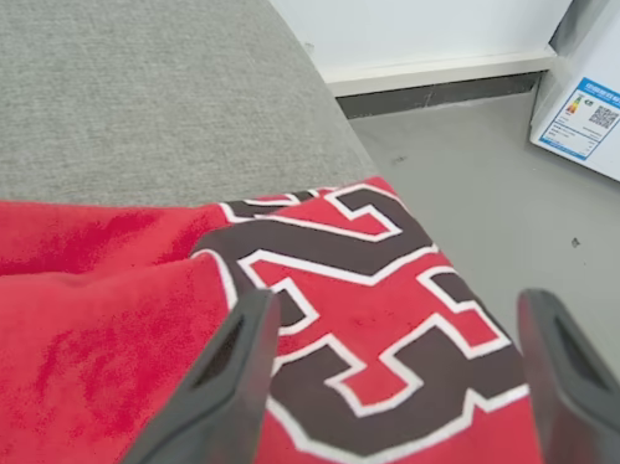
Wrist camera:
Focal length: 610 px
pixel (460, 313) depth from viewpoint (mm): 171
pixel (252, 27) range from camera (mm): 297
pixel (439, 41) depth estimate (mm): 723
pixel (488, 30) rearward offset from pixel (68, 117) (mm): 518
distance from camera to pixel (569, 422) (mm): 78
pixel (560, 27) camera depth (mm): 801
